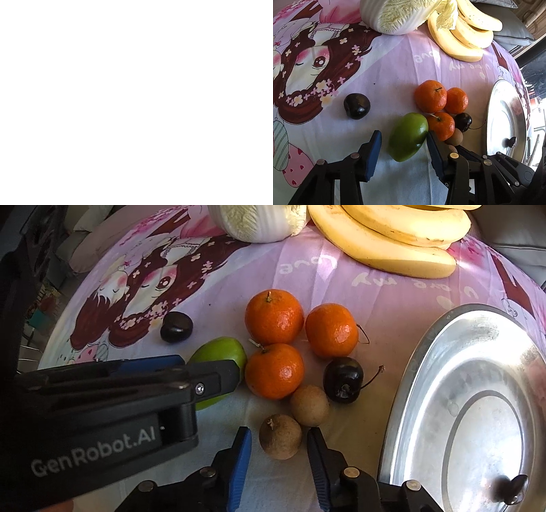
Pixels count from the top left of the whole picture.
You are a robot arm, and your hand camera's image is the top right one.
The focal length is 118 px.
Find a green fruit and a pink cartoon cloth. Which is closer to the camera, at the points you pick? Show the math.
Green fruit: at (408, 139), depth ≈ 11.0 cm
Pink cartoon cloth: at (396, 63), depth ≈ 16.0 cm
Depths: 11.0 < 16.0
Closer to the camera: green fruit
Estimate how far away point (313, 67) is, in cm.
12.8
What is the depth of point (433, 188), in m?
0.124
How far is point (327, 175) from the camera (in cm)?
5.6
